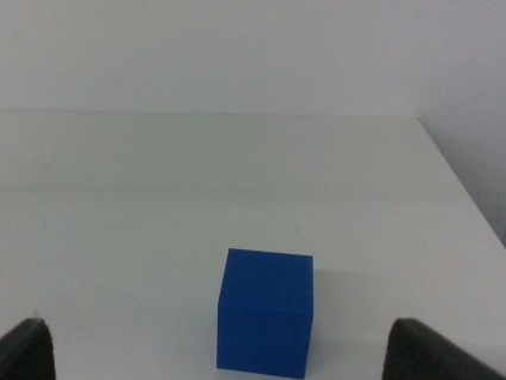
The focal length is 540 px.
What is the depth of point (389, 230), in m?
0.435
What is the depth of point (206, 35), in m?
0.587
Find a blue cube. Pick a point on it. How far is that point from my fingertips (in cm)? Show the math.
Where the fingertips would meet: at (220, 359), depth ≈ 11.9 cm
Blue cube: at (266, 294), depth ≈ 28.6 cm
Forward = object depth − fingertip depth = 28.6 − 11.9 = 16.7 cm
Right of the fingertips ≈ 3.3 cm
Down from the fingertips ≈ 1.0 cm
Total distance = √(forward² + right² + down²) = √(16.7² + 3.3² + 1.0²) = 17.1 cm
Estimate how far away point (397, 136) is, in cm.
58.6
